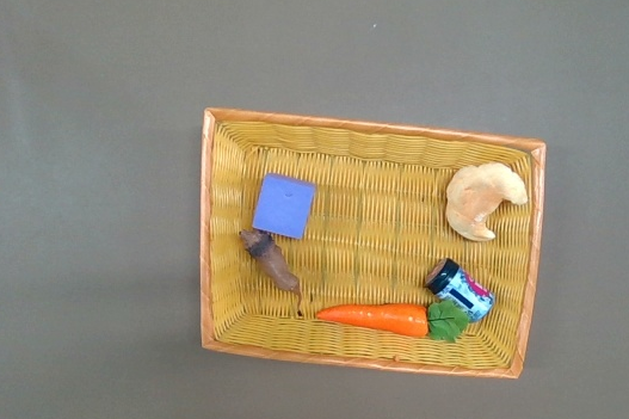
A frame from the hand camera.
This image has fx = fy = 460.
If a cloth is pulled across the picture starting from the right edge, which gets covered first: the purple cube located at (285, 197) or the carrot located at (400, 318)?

the carrot

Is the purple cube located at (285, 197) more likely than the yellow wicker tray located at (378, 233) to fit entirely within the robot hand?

yes

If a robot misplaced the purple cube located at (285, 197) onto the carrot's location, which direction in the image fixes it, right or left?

left

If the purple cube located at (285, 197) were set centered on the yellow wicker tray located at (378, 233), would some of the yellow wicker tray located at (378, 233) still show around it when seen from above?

yes

